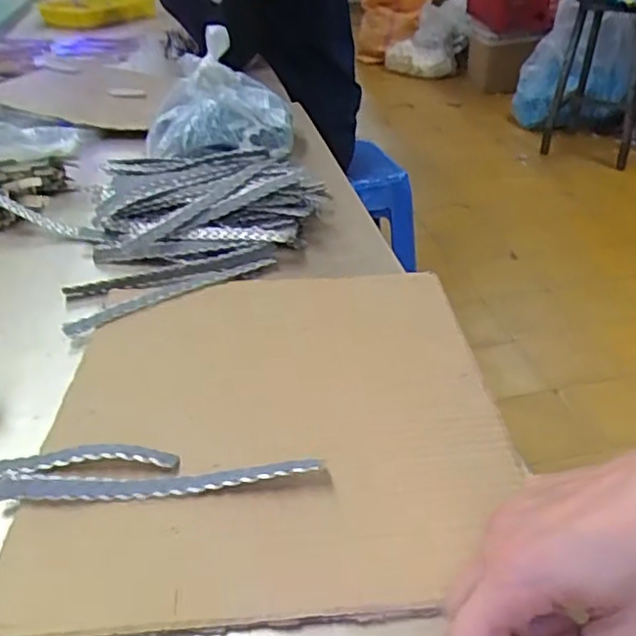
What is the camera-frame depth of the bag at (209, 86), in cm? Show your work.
Edge pixels: (148, 131), (293, 130)
True span parallel to the image plane ≈ 15.6 cm
Span in the image = √((293 - 148)² + (131 - 130)²) = 145 px
Focal length ≈ 660 px
Depth = focal length · true span / span in the image = 660 · 15.6 / 145 = 71.0 cm
